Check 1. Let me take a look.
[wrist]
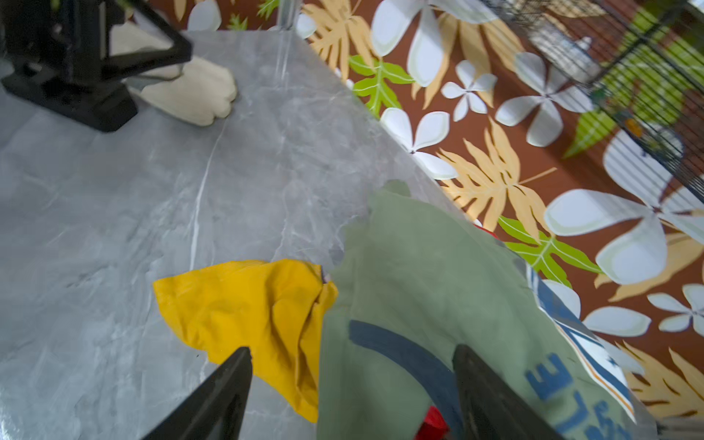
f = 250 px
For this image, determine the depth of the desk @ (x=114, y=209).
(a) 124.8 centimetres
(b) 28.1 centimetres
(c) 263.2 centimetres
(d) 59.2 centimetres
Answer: (b)
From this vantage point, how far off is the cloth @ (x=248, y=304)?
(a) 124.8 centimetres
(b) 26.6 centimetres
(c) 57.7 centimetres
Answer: (b)
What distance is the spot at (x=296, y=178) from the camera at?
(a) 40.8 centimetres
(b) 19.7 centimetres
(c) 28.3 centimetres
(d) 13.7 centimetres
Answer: (a)
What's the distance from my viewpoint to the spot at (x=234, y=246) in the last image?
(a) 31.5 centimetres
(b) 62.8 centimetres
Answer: (a)
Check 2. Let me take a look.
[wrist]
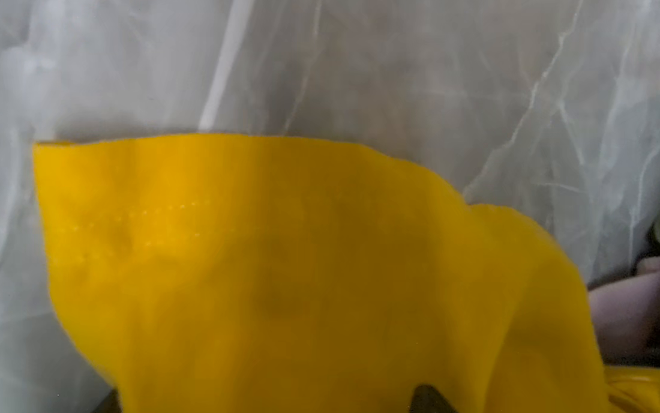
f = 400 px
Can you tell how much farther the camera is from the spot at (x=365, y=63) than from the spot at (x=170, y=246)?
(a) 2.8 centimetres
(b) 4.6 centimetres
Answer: (a)
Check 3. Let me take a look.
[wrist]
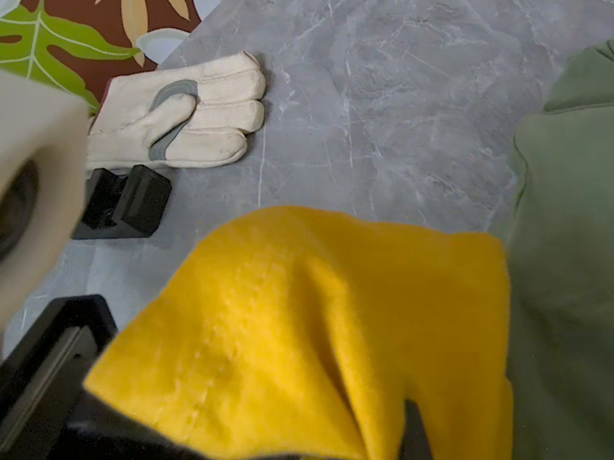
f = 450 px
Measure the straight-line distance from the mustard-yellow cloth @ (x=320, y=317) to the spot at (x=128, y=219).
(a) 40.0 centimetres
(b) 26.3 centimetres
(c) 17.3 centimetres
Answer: (a)
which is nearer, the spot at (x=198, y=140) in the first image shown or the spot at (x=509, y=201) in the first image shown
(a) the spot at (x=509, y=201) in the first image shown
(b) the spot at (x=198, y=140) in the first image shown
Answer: (b)
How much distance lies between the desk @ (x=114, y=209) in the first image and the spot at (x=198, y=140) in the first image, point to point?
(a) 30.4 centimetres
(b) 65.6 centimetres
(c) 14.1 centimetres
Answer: (c)
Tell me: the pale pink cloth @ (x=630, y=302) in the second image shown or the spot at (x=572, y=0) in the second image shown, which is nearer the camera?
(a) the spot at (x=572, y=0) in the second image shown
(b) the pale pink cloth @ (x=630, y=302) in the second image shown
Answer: (a)
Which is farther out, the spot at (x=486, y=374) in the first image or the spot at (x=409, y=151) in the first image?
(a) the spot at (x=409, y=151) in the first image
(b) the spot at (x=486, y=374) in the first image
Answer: (a)
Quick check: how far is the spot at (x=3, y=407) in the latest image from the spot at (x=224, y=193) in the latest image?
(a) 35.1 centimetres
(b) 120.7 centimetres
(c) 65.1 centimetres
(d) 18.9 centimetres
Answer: (a)
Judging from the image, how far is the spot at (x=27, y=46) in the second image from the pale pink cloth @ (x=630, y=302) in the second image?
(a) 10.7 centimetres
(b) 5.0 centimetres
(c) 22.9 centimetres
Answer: (c)
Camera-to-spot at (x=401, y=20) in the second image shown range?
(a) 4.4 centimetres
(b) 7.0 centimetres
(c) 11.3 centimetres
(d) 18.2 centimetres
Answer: (c)
